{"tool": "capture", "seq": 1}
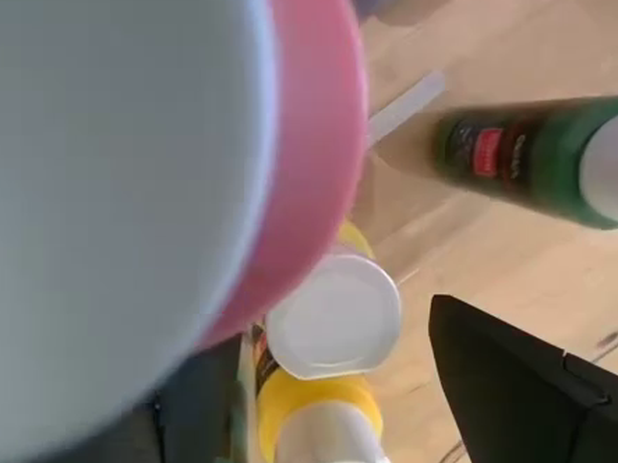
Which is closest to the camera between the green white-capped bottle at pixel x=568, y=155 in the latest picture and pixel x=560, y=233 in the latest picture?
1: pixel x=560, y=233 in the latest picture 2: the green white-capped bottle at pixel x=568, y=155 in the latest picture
2: the green white-capped bottle at pixel x=568, y=155 in the latest picture
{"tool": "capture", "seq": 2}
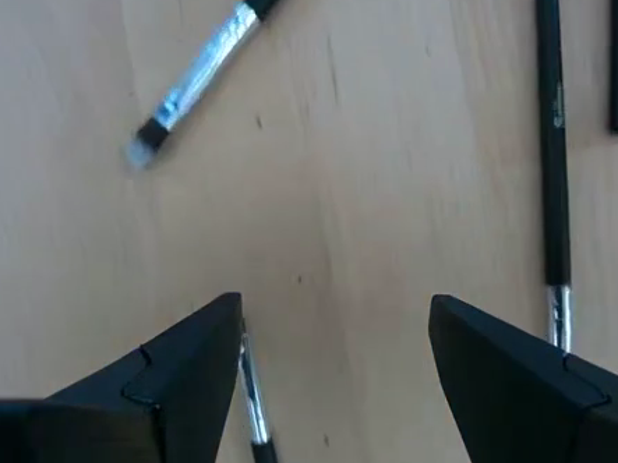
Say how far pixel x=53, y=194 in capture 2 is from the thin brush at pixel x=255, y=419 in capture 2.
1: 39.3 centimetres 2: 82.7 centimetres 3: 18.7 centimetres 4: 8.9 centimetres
4: 8.9 centimetres
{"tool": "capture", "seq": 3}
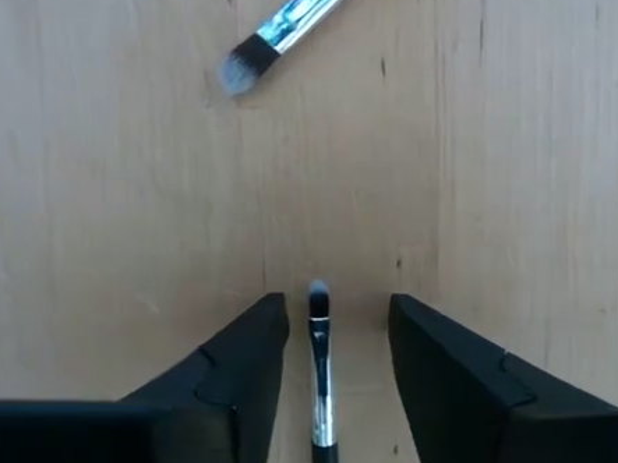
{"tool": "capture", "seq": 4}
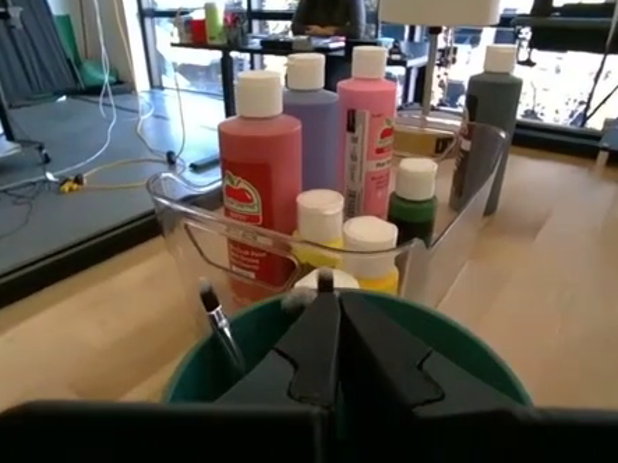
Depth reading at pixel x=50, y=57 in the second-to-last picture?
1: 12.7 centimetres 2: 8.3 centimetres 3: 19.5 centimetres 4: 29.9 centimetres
2: 8.3 centimetres
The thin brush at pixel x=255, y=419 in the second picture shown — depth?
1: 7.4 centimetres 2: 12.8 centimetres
2: 12.8 centimetres
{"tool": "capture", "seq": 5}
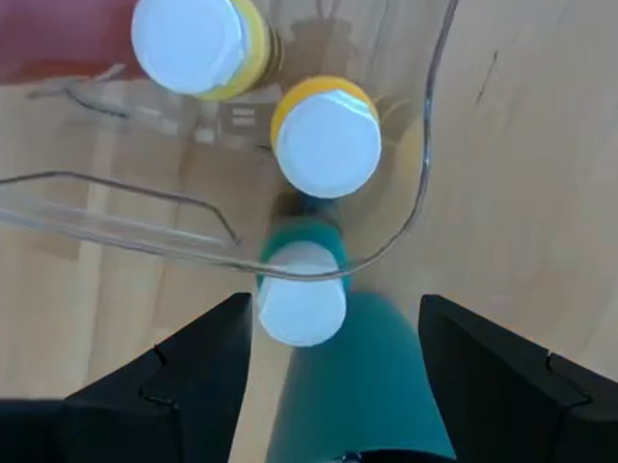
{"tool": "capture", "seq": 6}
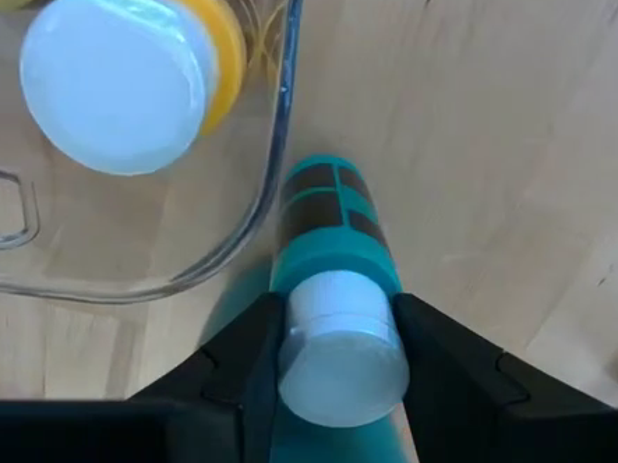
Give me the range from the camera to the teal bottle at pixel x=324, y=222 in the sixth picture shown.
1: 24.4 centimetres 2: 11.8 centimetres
2: 11.8 centimetres
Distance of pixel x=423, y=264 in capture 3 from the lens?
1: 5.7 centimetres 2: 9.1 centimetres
2: 9.1 centimetres
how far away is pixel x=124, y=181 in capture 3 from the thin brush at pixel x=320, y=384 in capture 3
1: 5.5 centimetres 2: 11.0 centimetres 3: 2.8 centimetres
1: 5.5 centimetres
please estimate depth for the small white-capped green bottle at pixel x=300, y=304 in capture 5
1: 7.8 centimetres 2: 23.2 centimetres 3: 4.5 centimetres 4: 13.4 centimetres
4: 13.4 centimetres
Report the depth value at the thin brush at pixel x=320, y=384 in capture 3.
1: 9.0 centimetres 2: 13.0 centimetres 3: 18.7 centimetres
1: 9.0 centimetres
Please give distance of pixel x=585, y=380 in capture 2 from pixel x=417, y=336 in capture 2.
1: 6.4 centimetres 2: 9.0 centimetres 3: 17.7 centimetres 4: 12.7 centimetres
1: 6.4 centimetres
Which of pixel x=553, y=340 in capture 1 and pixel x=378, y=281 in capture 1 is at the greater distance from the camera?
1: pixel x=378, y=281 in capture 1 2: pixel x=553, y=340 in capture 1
2: pixel x=553, y=340 in capture 1
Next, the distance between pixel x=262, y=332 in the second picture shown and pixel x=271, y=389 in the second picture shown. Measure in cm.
1.7 centimetres
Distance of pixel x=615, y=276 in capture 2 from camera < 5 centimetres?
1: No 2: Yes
1: No
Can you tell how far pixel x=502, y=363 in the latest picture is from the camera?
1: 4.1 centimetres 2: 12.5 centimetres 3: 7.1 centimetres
3: 7.1 centimetres
